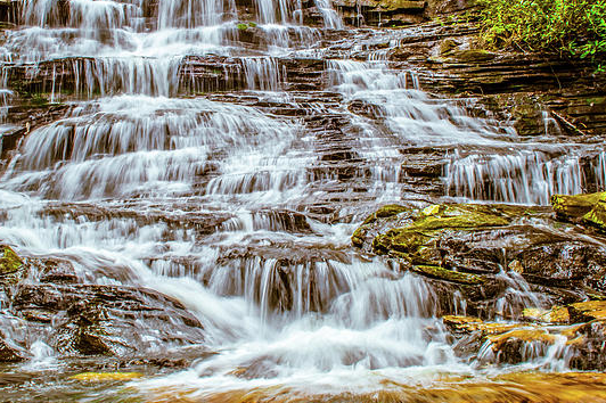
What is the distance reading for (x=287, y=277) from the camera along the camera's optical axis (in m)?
5.79

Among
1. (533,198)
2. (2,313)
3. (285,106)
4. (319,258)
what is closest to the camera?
(2,313)

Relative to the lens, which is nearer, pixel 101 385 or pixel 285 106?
pixel 101 385

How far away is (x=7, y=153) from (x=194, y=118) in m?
3.54

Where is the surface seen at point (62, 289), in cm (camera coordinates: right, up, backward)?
(-240, -88, -506)

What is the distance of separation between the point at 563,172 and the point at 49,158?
27.9 feet

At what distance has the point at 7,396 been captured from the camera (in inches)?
138

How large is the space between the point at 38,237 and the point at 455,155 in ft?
21.5

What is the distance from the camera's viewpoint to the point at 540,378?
159 inches

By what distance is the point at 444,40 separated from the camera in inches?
521

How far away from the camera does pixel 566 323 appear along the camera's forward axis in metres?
5.00

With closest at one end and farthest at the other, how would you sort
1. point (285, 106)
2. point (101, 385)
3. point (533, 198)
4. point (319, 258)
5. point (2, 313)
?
point (101, 385) < point (2, 313) < point (319, 258) < point (533, 198) < point (285, 106)

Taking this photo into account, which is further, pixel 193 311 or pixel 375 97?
pixel 375 97

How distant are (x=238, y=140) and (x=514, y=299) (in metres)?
5.82

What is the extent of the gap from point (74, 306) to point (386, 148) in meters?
6.31

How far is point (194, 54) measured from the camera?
12.4 metres

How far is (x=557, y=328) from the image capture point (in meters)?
4.84

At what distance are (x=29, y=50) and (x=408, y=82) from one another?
30.7 feet

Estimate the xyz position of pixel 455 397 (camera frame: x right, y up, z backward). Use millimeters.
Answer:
(893, -1174, -3508)

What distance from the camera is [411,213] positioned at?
276 inches

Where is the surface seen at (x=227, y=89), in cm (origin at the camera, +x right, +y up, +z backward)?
(-172, 254, -1161)

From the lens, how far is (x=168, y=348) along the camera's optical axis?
15.7ft

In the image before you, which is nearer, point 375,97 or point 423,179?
point 423,179
